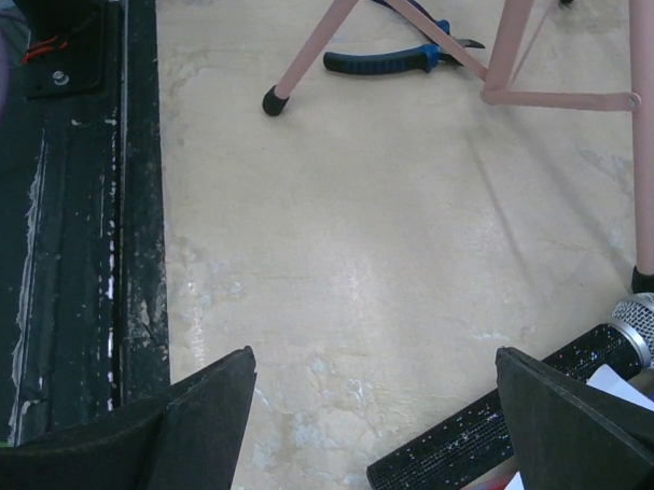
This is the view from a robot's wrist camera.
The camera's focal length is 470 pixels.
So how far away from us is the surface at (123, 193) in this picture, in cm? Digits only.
42.7
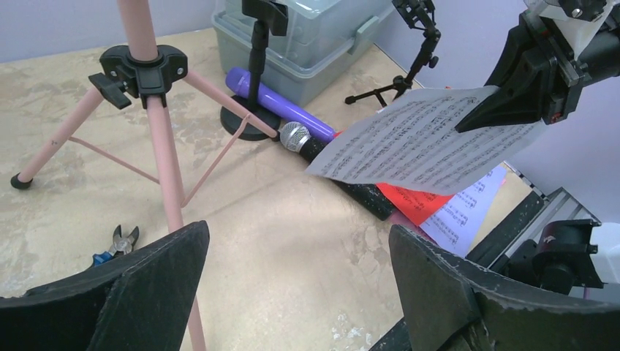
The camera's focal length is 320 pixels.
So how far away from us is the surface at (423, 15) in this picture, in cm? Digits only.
48.6
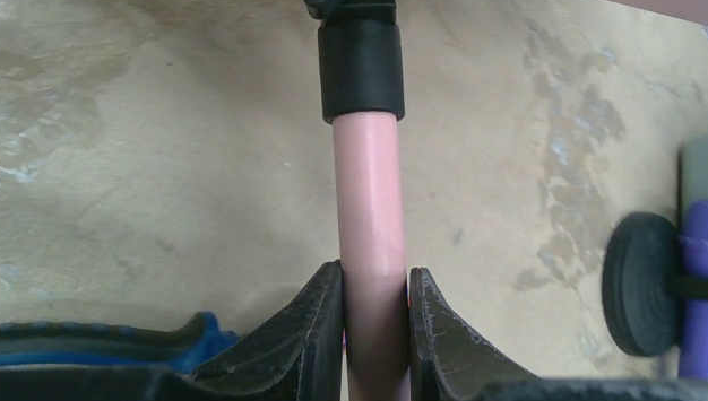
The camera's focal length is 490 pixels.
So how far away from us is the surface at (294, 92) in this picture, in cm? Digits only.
21.1
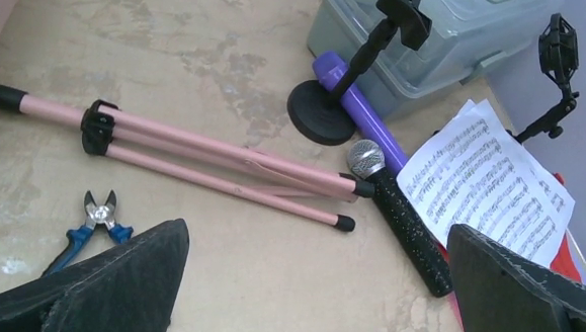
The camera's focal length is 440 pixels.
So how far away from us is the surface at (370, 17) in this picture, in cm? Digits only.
58.3
